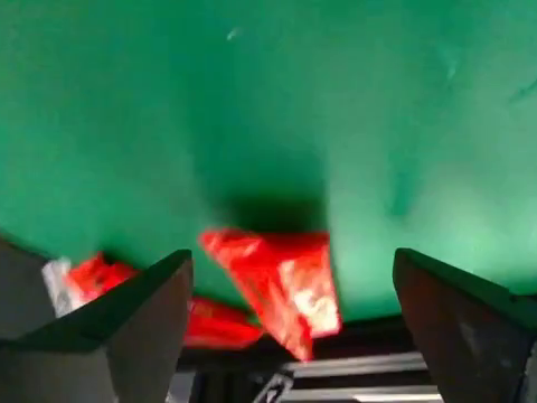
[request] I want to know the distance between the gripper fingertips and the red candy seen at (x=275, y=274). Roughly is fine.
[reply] approx. 1 cm
